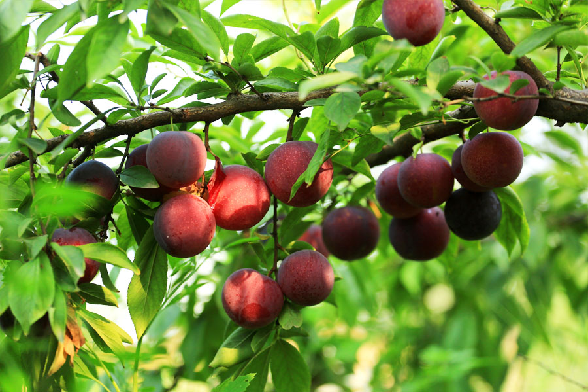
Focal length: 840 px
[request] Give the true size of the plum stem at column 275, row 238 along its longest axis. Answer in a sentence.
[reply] I'd put the plum stem at column 275, row 238 at 64 millimetres.
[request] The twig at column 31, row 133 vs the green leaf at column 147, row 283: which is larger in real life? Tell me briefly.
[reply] The twig, in real size.
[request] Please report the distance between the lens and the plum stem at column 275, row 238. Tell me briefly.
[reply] About 686 millimetres.
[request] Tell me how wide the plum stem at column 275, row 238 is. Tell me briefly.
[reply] Maybe 3 millimetres.
